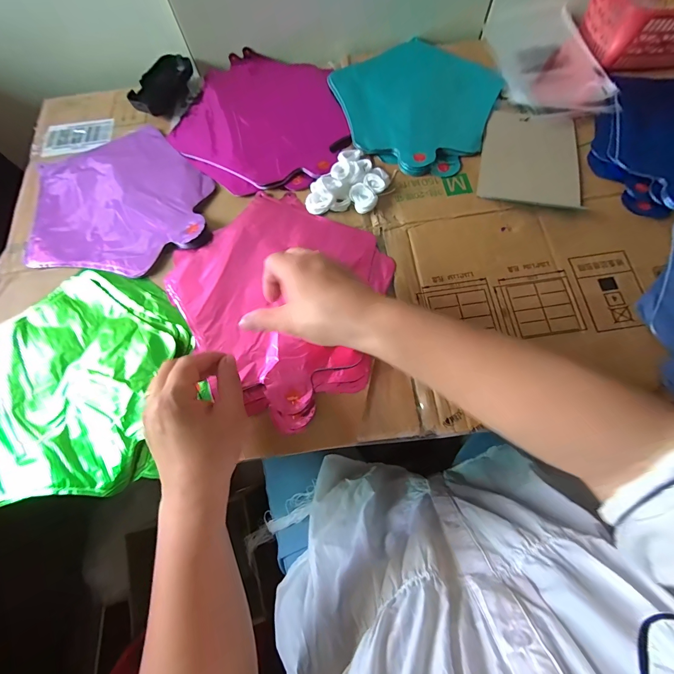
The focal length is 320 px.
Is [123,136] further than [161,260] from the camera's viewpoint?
Yes

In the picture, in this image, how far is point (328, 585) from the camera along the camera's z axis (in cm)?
36.0

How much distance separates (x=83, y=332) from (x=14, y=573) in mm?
898

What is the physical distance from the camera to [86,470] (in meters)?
0.32

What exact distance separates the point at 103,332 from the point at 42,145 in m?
0.35

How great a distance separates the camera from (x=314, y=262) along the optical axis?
261 mm

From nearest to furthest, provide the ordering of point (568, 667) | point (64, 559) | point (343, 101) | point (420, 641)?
point (568, 667)
point (420, 641)
point (343, 101)
point (64, 559)

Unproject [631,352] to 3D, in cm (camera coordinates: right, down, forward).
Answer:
(31.3, 1.6, 34.5)

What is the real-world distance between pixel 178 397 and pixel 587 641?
0.31 meters

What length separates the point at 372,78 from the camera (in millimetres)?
493

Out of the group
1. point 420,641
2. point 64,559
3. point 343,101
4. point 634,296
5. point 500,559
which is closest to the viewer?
point 420,641

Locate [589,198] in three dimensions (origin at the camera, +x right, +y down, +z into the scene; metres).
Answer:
(0.315, -0.173, 0.405)

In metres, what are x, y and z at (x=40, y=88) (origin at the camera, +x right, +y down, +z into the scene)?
(-0.634, -0.529, 0.693)

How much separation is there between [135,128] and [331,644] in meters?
0.69

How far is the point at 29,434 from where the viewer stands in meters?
0.34

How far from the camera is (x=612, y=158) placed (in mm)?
418

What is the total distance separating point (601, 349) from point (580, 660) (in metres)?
0.28

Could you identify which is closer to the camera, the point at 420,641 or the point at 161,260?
the point at 420,641

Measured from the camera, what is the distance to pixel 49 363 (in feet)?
1.17

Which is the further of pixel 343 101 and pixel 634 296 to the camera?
pixel 343 101

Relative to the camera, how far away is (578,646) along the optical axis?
7.65 inches

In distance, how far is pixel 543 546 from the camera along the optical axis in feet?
0.91

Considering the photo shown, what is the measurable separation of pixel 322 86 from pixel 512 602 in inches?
24.96
